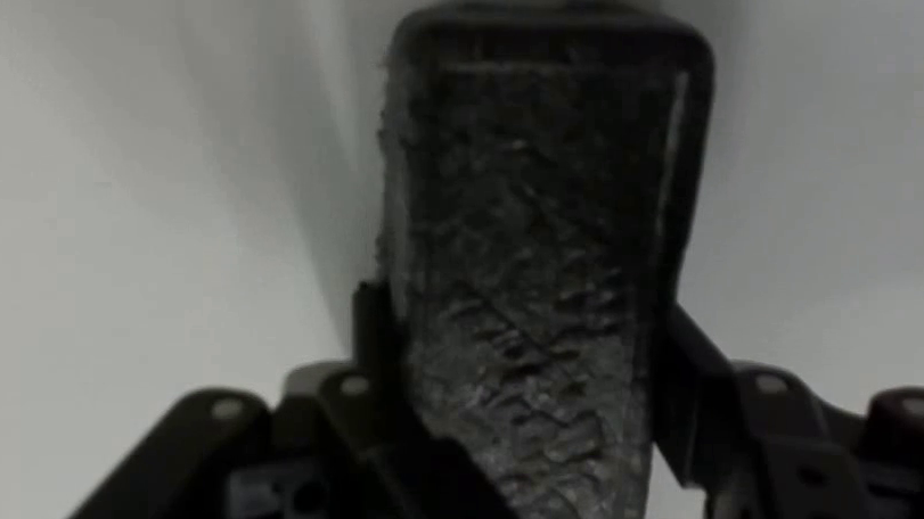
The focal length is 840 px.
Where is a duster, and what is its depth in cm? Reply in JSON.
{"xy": [544, 202], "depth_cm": 13.3}
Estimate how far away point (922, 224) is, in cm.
17.1
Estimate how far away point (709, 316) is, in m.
0.18
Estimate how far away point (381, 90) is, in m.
0.15
